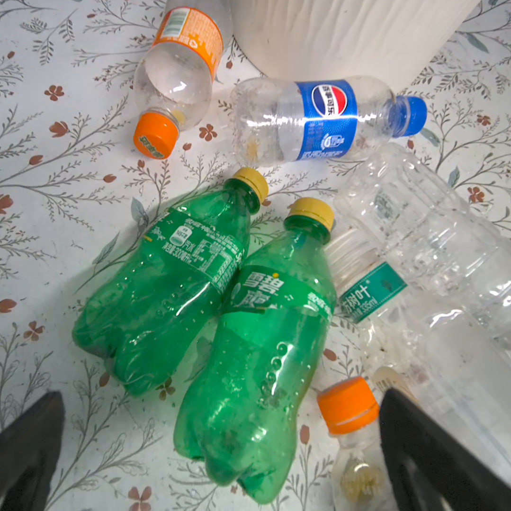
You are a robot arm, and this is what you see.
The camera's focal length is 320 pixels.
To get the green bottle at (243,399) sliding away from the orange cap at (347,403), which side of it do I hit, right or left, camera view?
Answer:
right
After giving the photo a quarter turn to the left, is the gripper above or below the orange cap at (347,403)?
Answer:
below
